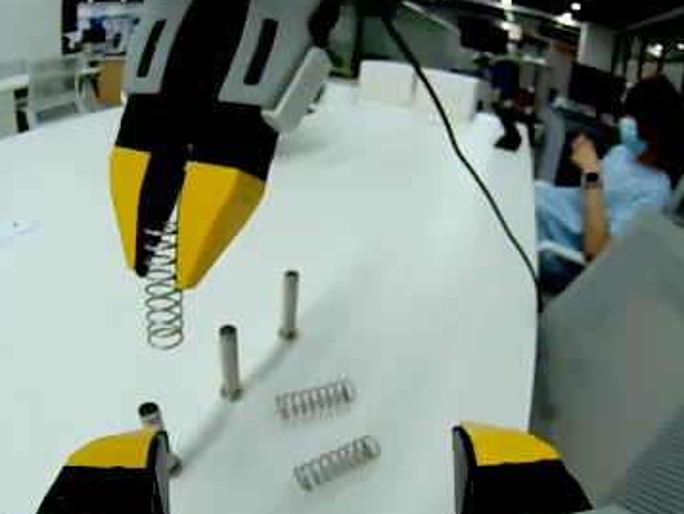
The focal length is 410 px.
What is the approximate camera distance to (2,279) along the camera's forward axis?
0.319m

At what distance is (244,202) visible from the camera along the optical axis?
137 millimetres

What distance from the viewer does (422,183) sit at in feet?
2.320

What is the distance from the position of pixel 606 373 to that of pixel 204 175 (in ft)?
1.037

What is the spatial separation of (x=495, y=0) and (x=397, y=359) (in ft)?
21.862

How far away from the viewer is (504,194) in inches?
28.10

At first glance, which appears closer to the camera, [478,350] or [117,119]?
[478,350]

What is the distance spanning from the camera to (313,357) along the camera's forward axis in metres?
0.312

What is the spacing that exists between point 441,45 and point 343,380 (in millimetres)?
6066

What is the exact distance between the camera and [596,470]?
0.217 m

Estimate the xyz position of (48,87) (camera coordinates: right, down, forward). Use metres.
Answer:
(-2.106, -1.233, 2.193)

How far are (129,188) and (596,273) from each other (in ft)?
1.275

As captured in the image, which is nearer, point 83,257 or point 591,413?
point 591,413

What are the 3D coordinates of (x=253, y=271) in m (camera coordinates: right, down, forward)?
(-0.089, 0.015, 0.403)

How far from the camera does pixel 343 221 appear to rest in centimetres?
52.8

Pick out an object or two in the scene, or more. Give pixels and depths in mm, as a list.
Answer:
- seated person (625, 190): 915 mm
- pins (230, 363): 247 mm

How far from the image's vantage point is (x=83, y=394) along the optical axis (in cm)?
23.5
